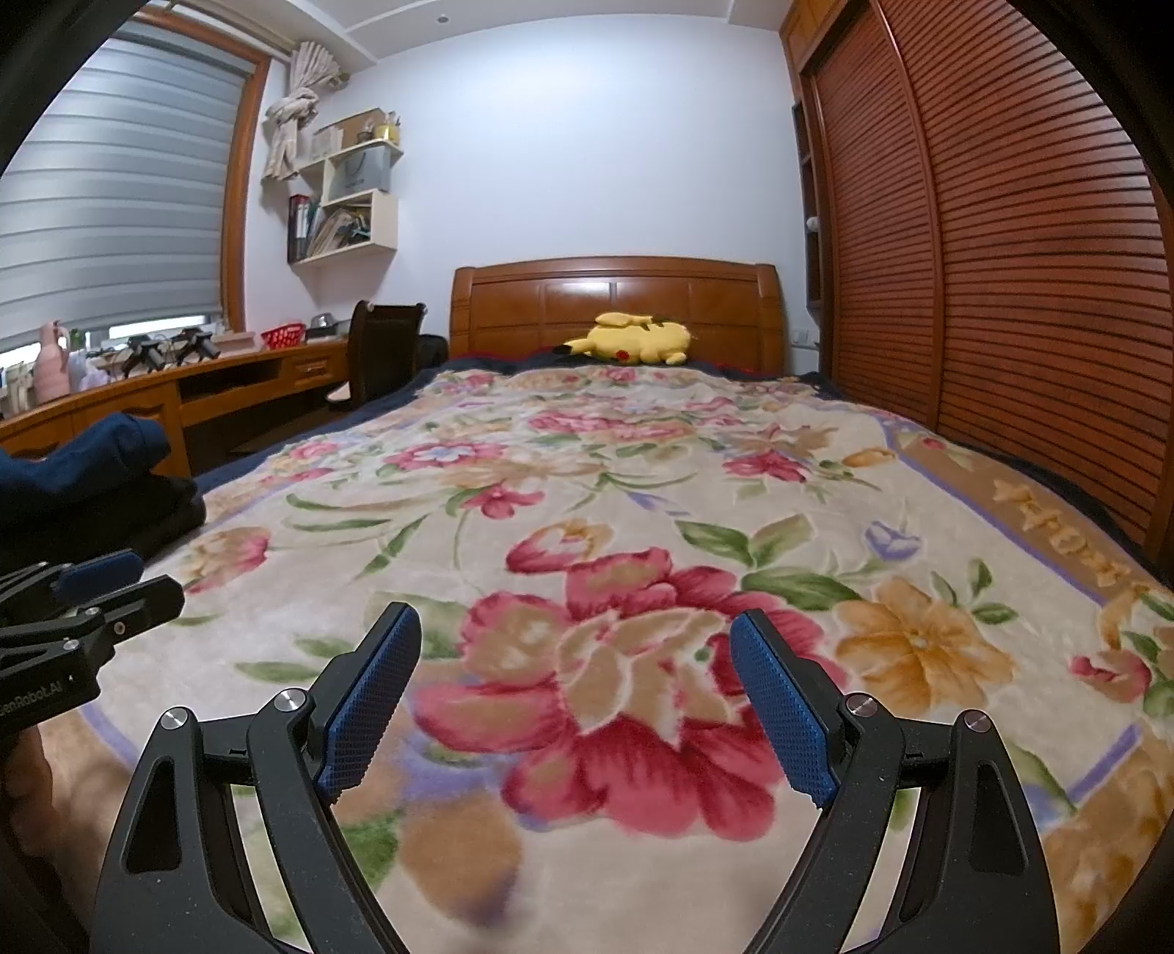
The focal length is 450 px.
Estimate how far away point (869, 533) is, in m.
0.403
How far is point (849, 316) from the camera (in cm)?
126.3
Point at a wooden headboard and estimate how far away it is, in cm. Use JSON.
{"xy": [515, 310], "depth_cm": 185.9}
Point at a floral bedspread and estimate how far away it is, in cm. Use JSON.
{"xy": [577, 783], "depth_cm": 17.5}
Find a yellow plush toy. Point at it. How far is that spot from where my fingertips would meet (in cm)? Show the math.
Where the fingertips would meet: at (576, 610), depth ~ 12.9 cm
Yellow plush toy: at (633, 339), depth ~ 161.2 cm
Ahead = object depth - fingertip depth = 161.2 - 12.9 = 148.3 cm
Right of the fingertips ~ 22.4 cm
Down from the fingertips ~ -58.2 cm
Distance = sqrt(ahead**2 + right**2 + down**2) = sqrt(148.3**2 + 22.4**2 + (-58.2)**2) = 160.9 cm
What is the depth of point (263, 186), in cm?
141.4
